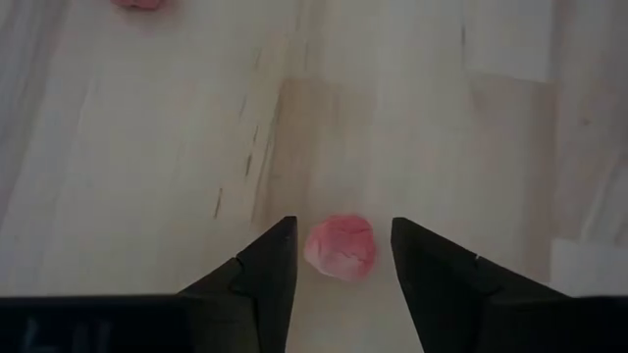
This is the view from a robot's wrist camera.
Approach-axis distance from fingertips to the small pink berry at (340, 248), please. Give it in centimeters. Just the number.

1.7

